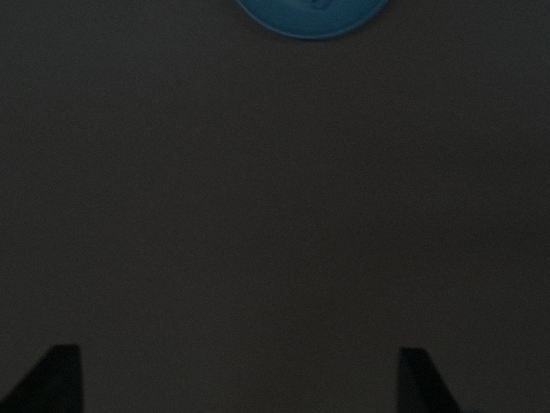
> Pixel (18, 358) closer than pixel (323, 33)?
no
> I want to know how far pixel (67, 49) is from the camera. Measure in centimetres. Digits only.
61.1
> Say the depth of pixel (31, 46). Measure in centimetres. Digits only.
61.3
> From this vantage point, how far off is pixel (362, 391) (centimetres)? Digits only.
69.1
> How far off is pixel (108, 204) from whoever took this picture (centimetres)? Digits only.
65.4
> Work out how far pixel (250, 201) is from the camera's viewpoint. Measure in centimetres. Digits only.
64.1
